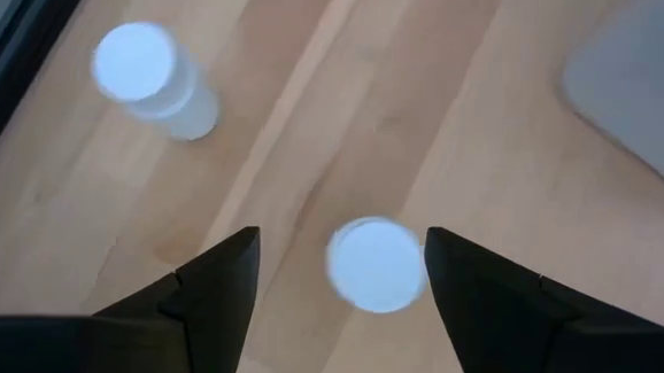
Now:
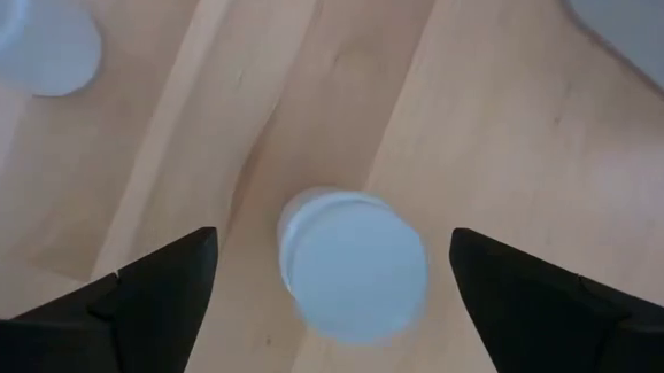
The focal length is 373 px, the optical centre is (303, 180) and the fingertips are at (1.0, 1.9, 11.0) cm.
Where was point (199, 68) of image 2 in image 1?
[283, 126]
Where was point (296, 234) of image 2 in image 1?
[339, 248]
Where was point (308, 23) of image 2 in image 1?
[363, 98]
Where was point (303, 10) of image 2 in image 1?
[361, 89]
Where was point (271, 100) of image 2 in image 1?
[332, 151]
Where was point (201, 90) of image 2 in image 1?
[283, 141]
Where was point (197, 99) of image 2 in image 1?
[279, 147]
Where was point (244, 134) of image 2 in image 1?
[310, 174]
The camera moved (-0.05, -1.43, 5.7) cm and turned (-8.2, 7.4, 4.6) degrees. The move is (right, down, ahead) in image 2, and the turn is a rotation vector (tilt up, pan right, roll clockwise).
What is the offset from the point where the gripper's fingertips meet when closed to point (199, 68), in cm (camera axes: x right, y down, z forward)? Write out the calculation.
Same point in image 1: (283, 126)
Lens distortion: small
With the camera's turn undone = (283, 126) rotated by (8.2, -7.4, -4.6) degrees = (226, 72)
Parallax in x = 226 - 199 = 27 px
Pixels from centre = 226 - 303 = -77 px
Depth = (focal length * move right - pixels from centre * move ahead) / parallax = (373 * (-0.05) - (-77) * 5.7) / 27 = (-18.65 - (-438.9)) / 27 = 420.25 / 27 = 15.6 cm
Right of the camera = (x - centre x) * depth / focal length = (199 - 303) * 15.6 / 373 = -4.3 cm
Down from the camera = (y - centre y) * depth / focal length = (68 - 180) * 15.6 / 373 = -4.7 cm
From the fingertips = (right, down, depth) - fingertips = (-4.3, -4.7, 15.6) - (1.0, 1.9, 11.0) = (-5.3, -6.6, 4.6) cm
Between the fingers? no
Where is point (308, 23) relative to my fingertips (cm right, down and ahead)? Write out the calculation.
Same point in image 1: (363, 98)
Lens distortion: small, but there's too little parallax to triangulate reliably
Estimated depth ~ 16.5 cm
Right of the camera = (x - centre x) * depth / focal length = (308 - 303) * 16.5 / 373 = 0.2 cm
Down from the camera = (y - centre y) * depth / focal length = (23 - 180) * 16.5 / 373 = -6.9 cm
From the fingertips = (right, down, depth) - fingertips = (0.2, -6.9, 16.5) - (1.0, 1.9, 11.0) = (-0.8, -8.8, 5.5) cm
Between the fingers? no
